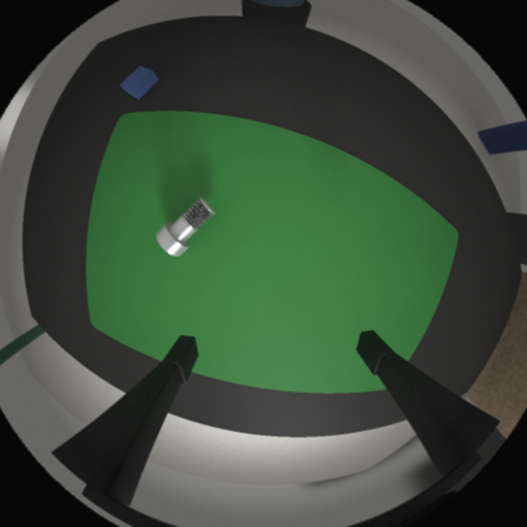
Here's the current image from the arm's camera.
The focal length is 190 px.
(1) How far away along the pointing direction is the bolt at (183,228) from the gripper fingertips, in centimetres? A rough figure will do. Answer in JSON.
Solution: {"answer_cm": 3}
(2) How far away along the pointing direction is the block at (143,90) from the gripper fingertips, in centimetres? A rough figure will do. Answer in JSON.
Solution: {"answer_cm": 4}
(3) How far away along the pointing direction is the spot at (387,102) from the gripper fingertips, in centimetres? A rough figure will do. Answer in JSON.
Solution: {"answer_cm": 5}
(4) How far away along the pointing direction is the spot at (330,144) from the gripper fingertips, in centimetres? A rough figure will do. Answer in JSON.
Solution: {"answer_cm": 5}
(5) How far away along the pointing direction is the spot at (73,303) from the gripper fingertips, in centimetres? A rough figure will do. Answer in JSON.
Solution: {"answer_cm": 4}
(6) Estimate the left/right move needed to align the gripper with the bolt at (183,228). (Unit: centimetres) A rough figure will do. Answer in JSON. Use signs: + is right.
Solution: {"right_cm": -6}
